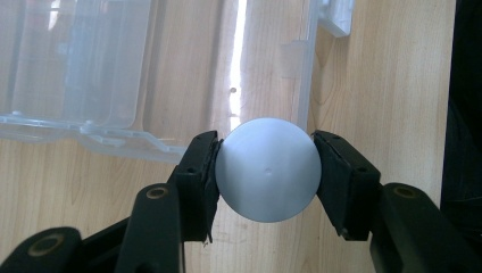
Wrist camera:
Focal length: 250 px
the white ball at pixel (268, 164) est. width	0.038 m
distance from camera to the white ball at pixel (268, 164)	0.089 m
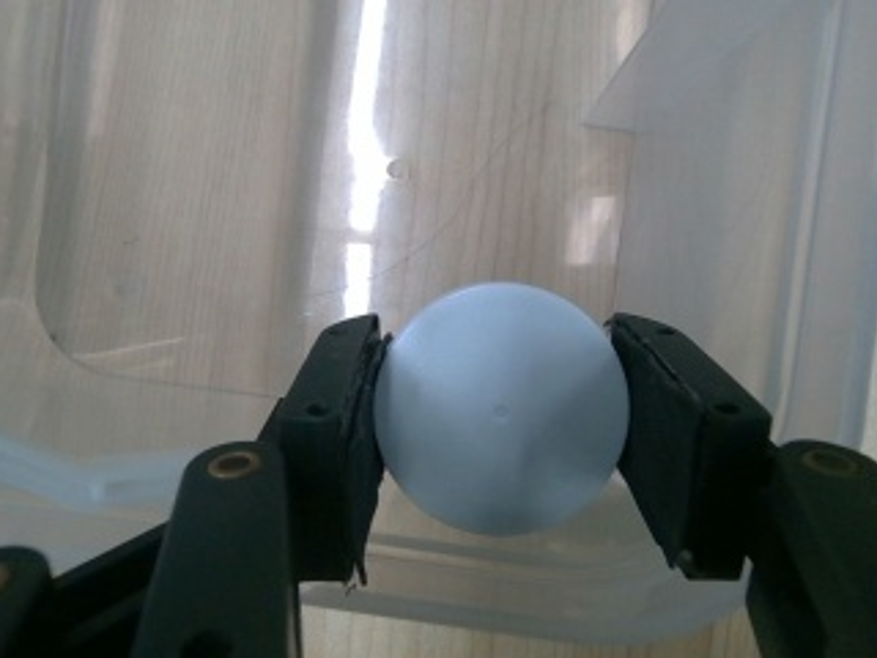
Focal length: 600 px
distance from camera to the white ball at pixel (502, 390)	0.084 m
